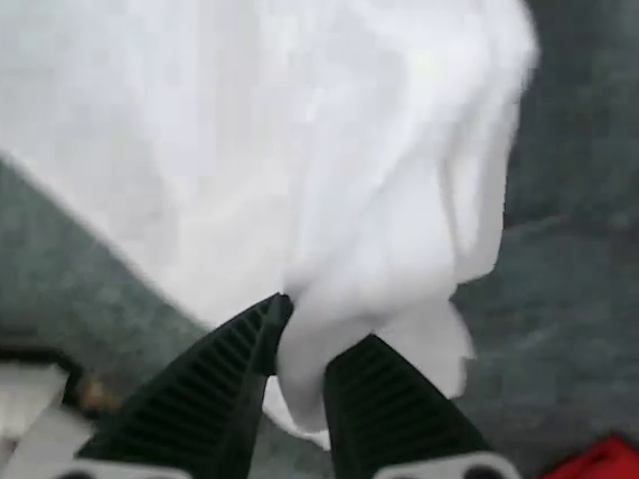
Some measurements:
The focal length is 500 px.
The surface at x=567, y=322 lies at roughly 18.7 centimetres from the camera.
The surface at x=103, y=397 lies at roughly 25.7 centimetres from the camera.
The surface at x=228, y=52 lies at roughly 15.3 centimetres from the camera.
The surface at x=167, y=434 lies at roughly 8.4 centimetres from the camera.
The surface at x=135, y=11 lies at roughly 15.1 centimetres from the camera.
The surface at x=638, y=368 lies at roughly 19.4 centimetres from the camera.
